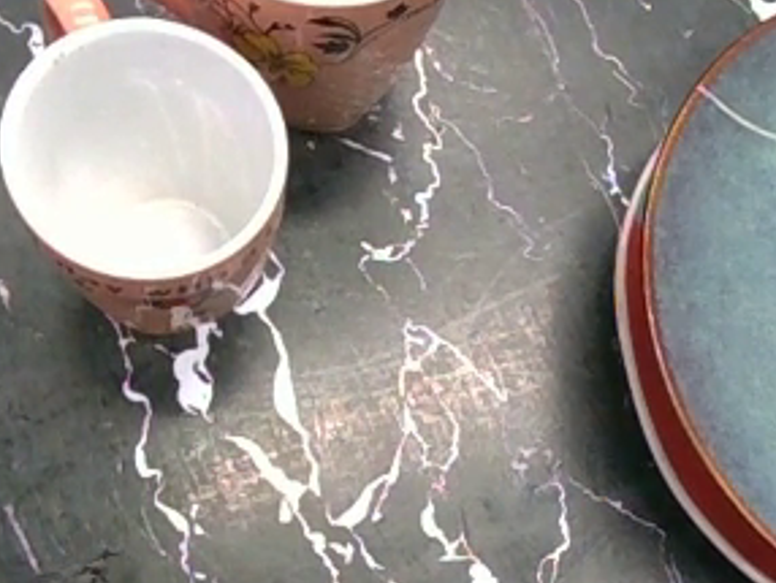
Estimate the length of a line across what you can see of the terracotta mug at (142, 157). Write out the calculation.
Physical size ≈ 7.2 cm
Opposite edges: (84, 293), (197, 31)
Size in pixels = sqrt((197 - 84)^2 + (293 - 31)^2) = 285 px
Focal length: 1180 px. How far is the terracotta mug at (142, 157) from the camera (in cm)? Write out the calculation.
Depth = focal length * physical size / size in pixels = 1180 * 7.2 / 285 = 29.8 cm
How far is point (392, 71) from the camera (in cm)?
34.3
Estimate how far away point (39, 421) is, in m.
0.354
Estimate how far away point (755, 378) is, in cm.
35.6
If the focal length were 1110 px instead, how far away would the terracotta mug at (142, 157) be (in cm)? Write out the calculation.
Depth = focal length * physical size / size in pixels = 1110 * 7.2 / 285 = 28.0 cm
